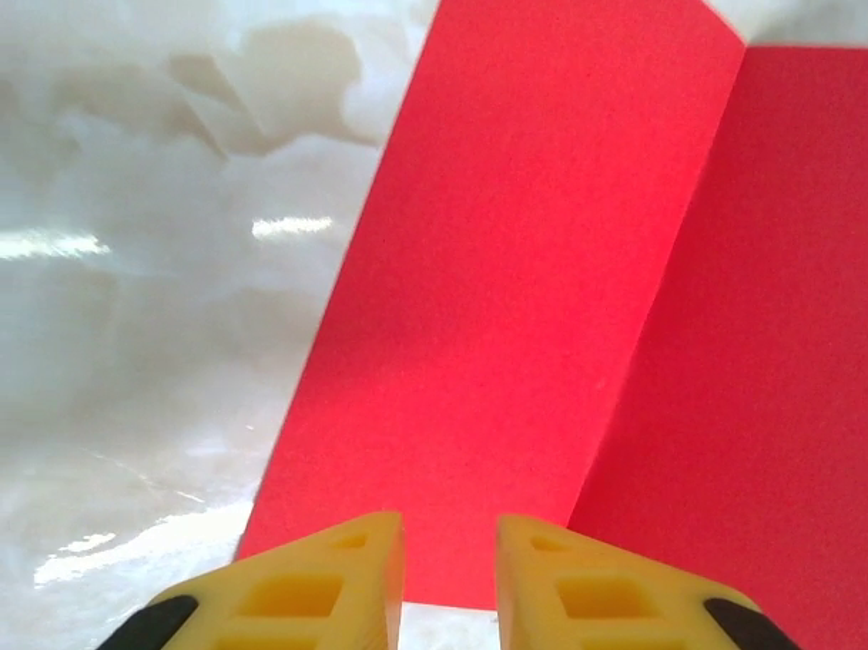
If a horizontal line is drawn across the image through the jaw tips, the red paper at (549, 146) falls above it.
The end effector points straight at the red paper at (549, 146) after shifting 2.6 cm to the right and 5.2 cm up.
